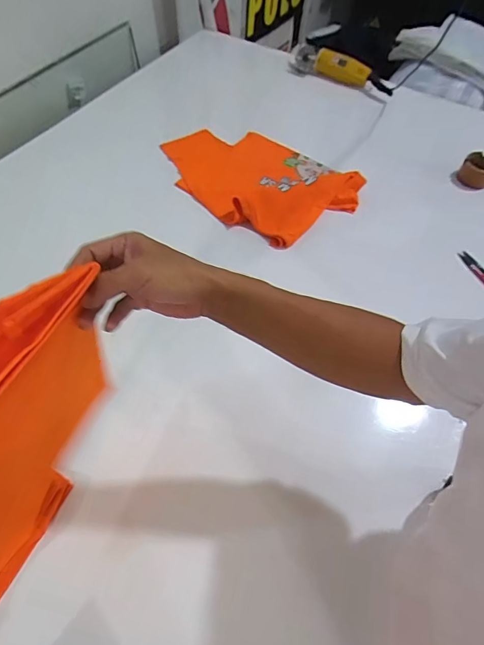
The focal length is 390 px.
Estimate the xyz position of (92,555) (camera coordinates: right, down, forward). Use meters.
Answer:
(-0.219, 0.342, 0.546)

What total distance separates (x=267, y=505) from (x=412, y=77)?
1219 mm

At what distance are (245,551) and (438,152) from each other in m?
1.307

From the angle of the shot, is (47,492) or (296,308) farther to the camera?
(47,492)

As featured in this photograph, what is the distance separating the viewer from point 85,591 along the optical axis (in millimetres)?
521

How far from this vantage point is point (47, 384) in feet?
1.977

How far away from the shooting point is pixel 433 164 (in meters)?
1.345

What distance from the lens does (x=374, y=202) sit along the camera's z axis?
105.2 centimetres

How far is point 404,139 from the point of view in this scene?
128.3cm

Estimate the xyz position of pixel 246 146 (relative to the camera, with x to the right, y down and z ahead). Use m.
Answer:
(0.008, -0.454, 1.045)

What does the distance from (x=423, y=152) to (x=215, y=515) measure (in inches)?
49.79

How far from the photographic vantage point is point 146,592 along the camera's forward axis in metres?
0.539

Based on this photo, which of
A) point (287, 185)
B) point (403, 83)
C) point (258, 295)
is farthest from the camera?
point (403, 83)

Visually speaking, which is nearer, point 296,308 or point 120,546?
point 296,308

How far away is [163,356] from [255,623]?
412mm

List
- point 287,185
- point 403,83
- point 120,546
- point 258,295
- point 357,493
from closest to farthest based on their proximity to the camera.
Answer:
1. point 258,295
2. point 120,546
3. point 357,493
4. point 287,185
5. point 403,83

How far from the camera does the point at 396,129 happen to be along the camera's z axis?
4.142 ft

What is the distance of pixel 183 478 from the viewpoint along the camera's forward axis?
614mm

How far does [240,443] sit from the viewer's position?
0.646m

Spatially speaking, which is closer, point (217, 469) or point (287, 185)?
point (217, 469)

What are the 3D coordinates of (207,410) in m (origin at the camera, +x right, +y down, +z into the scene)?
(-0.058, 0.150, 0.658)

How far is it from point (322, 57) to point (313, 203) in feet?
1.941

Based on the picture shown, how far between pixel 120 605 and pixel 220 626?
0.143m
